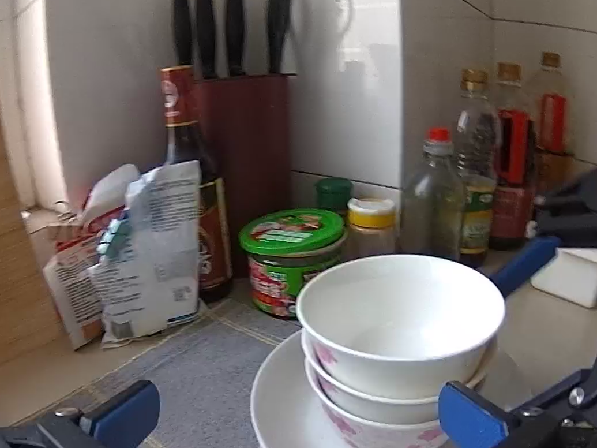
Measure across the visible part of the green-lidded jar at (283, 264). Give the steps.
Actual size ≈ 9.1 cm
Opposite edges: (248, 273), (341, 252)
Size in pixels = √((341 − 248)² + (273 − 252)²) = 95 px
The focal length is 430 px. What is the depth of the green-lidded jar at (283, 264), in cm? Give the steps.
Distance = focal length × actual size ÷ size in pixels = 430 × 9.1 ÷ 95 = 41.2 cm
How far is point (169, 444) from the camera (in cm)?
27.9
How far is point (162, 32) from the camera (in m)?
0.42
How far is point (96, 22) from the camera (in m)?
0.36
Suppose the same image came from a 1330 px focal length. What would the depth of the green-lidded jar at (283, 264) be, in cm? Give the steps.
Distance = focal length × actual size ÷ size in pixels = 1330 × 9.1 ÷ 95 = 127.4 cm
